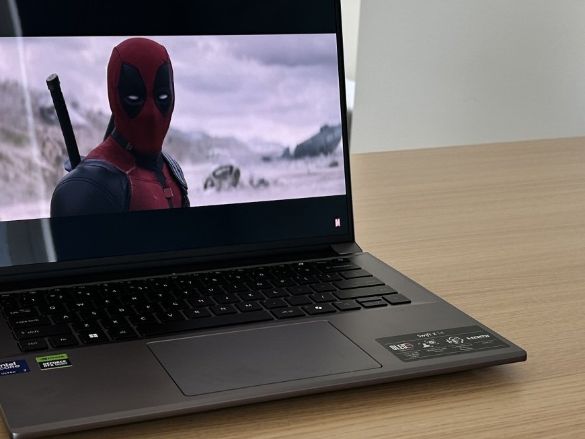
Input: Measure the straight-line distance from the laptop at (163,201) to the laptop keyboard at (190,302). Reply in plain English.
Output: A straight line from the laptop at (163,201) to the laptop keyboard at (190,302) would be 3.1 inches long.
